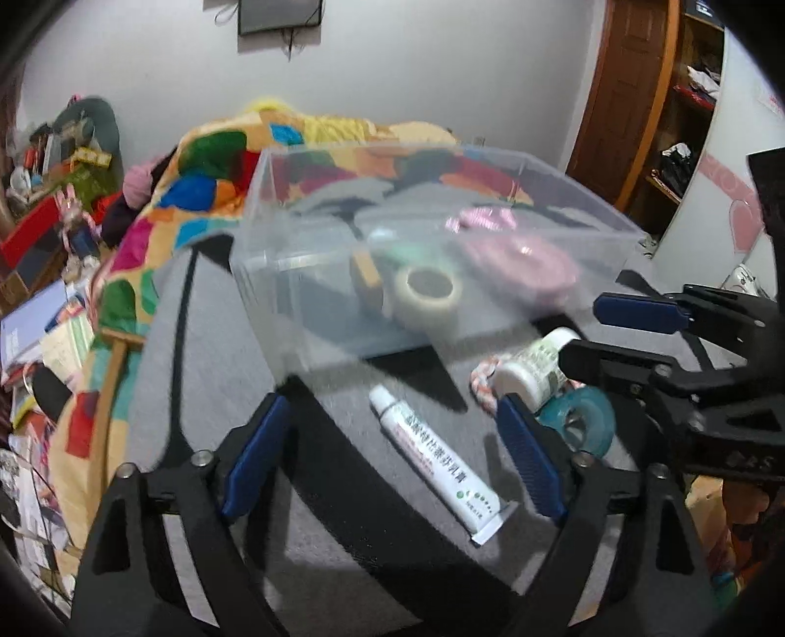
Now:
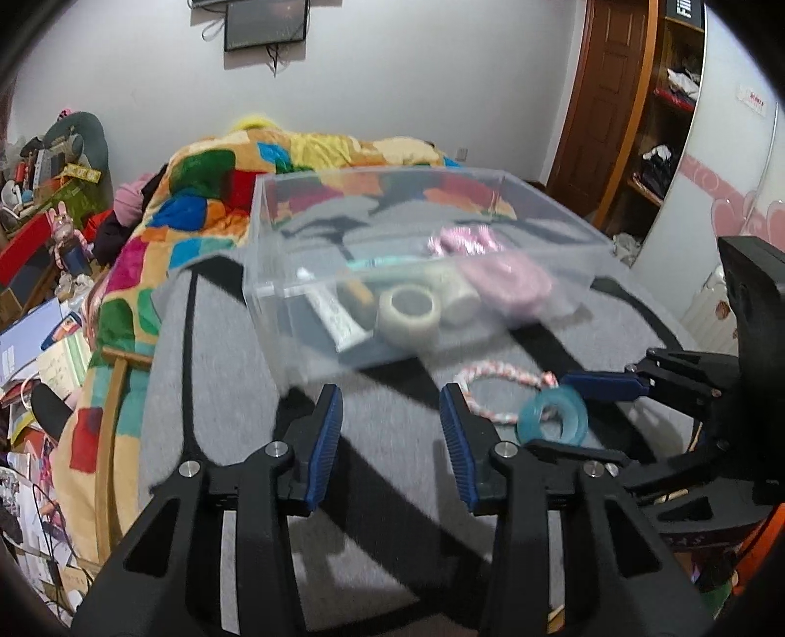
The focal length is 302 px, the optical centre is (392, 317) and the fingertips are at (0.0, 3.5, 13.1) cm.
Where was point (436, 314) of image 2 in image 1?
[455, 298]
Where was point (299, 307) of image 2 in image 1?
[300, 286]
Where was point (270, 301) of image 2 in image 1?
[262, 275]
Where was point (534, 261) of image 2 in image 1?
[559, 248]
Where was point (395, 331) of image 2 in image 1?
[410, 315]
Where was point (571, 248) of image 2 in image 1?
[597, 236]
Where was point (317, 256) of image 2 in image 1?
[325, 232]
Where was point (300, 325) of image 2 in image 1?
[302, 306]
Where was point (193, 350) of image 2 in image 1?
[187, 332]
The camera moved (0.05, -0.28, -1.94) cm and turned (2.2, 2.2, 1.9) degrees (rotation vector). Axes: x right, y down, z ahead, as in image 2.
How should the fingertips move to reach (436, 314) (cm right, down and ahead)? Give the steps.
Same point in image 1: (455, 298)
Lens distortion: small
Without the rotation = (455, 298) rotated by (-2.2, -2.2, -1.9) degrees = (442, 308)
Shift in x = 442 - 436 = 6 px, too small to triangulate
Estimated depth ~ 16.7 cm
Right of the camera = (x - centre x) * depth / focal length = (436 - 392) * 16.7 / 302 = 2.4 cm
Down from the camera = (y - centre y) * depth / focal length = (314 - 317) * 16.7 / 302 = -0.2 cm
From the fingertips = (right, down, depth) - fingertips = (2.4, -0.2, 16.7) - (0.0, 3.5, 13.1) = (2.4, -3.7, 3.6) cm
Between the fingers? no
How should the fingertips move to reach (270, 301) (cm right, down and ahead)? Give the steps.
Same point in image 1: (262, 275)
Lens distortion: small
Without the rotation = (262, 275) rotated by (-2.2, -2.2, -1.9) degrees = (247, 291)
Shift in x = 247 - 270 = -23 px
Pixels from centre = 247 - 392 = -145 px
Depth = (focal length * move right - pixels from centre * move ahead) / shift = (302 * 0.05 - (-145) * (-1.94)) / (-23) = (15.1 - 281.3) / (-23) = -266.2 / (-23) = 11.6 cm
Right of the camera ~ -5.0 cm
Down from the camera ~ -0.6 cm
From the fingertips = (right, down, depth) - fingertips = (-5.0, -0.6, 11.6) - (0.0, 3.5, 13.1) = (-5.0, -4.1, -1.5) cm
Between the fingers? no
